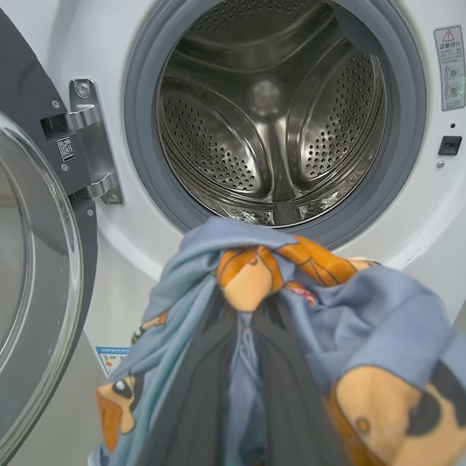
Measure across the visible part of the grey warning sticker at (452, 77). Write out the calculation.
Actual size ≈ 7.8 cm
Edge pixels: (447, 27), (456, 108)
Apparent size = √((456 - 447)² + (108 - 27)²) = 81 px
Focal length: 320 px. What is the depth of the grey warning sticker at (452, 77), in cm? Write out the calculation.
Distance = focal length × actual size / apparent size = 320 × 7.8 / 81 = 30.8 cm
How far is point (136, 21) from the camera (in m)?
0.279
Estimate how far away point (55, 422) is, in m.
0.513
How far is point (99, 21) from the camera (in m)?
0.278
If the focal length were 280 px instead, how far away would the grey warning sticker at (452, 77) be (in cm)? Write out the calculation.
Distance = focal length × actual size / apparent size = 280 × 7.8 / 81 = 27.0 cm
